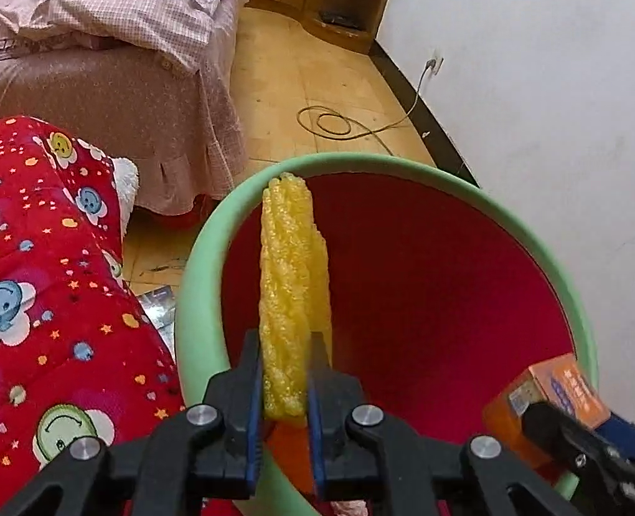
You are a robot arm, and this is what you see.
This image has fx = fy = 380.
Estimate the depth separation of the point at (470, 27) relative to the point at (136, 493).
~113.5 cm
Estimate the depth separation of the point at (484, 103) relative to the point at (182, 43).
~59.4 cm
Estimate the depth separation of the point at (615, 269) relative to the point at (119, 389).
~55.0 cm
